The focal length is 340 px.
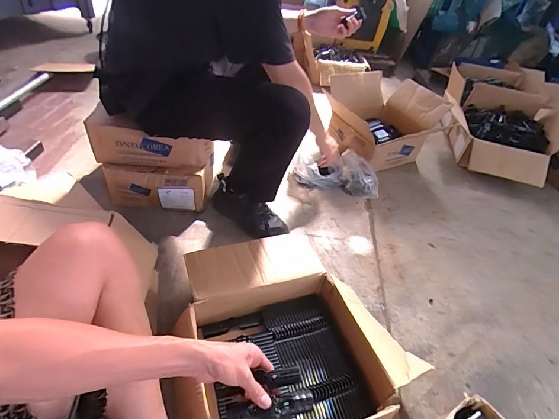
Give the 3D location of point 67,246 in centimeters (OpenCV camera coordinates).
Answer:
(-29.2, 5.1, 46.4)

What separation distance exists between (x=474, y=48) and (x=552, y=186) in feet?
4.40

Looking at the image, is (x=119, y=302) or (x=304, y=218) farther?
(x=304, y=218)

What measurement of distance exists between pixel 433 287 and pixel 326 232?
344 millimetres

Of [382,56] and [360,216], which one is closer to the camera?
[360,216]

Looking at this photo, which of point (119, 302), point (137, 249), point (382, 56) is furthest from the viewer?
point (382, 56)

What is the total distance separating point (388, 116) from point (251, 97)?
0.94m

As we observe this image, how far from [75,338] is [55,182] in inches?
32.08

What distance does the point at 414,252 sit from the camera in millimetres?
1055

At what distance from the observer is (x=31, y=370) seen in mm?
345

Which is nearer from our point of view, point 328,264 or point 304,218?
point 328,264

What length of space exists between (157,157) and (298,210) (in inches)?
18.70

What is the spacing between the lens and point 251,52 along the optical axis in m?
0.92

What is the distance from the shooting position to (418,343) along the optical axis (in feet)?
2.70

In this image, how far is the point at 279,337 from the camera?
2.324 ft

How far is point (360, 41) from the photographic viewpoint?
2139mm

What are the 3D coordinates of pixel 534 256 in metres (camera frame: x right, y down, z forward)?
(0.798, 0.147, 1.052)

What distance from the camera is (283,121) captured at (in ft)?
2.46

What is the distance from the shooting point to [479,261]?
1050 millimetres

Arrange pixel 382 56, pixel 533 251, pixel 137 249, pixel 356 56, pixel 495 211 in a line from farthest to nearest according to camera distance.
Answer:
1. pixel 382 56
2. pixel 356 56
3. pixel 495 211
4. pixel 533 251
5. pixel 137 249

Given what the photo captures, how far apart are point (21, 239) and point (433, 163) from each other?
4.720ft

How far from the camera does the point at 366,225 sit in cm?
110.4

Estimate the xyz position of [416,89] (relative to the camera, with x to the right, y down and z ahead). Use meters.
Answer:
(0.591, -0.517, 1.450)
